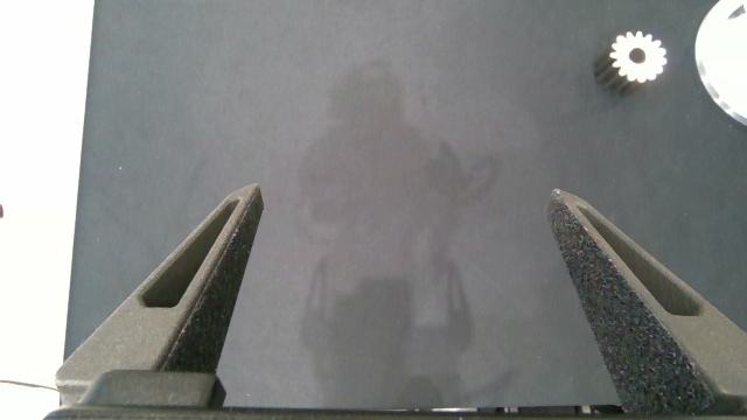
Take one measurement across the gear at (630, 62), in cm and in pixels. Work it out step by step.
True size ≈ 4.0 cm
Edge pixels: (611, 48), (653, 80)
Size in pixels = √((653 - 611)² + (80 - 48)²) = 53 px
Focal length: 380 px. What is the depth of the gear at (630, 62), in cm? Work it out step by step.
Distance from the camera = focal length × true size / size in pixels = 380 × 4.0 / 53 = 28.7 cm
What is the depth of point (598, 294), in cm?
9.6
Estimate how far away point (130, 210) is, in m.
0.307
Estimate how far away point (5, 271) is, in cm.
30.5
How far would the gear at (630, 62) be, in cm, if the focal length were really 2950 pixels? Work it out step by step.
Distance from the camera = focal length × true size / size in pixels = 2950 × 4.0 / 53 = 222.6 cm
